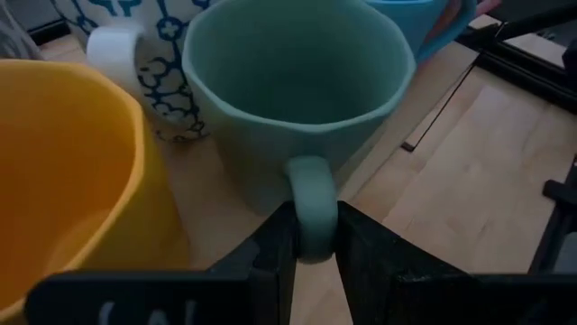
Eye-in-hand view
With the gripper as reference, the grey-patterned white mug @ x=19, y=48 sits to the left.
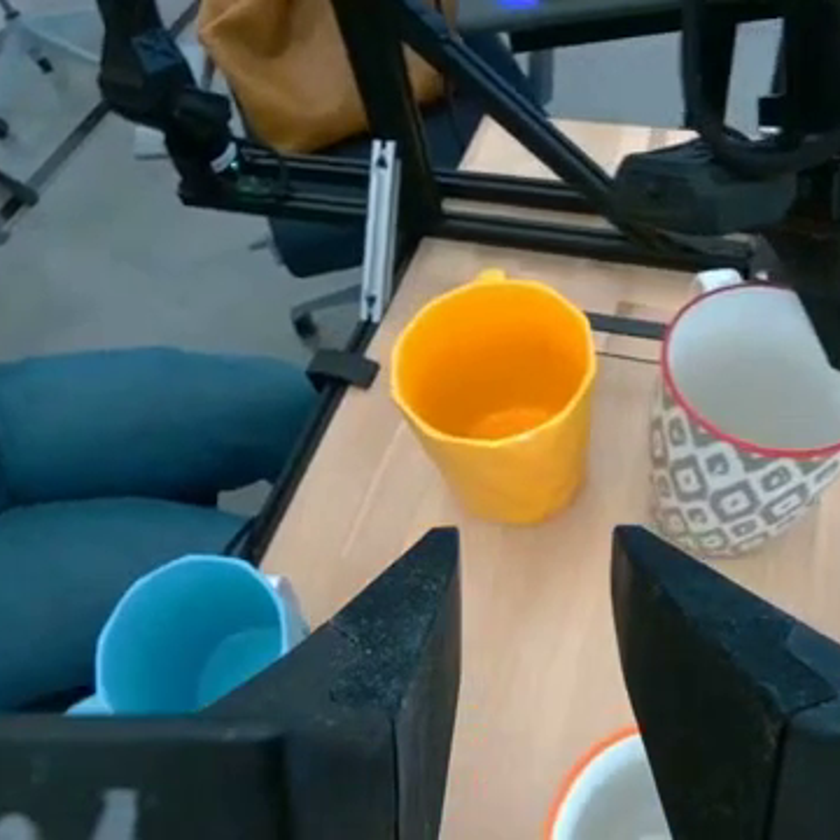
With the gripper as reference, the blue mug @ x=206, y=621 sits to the left.
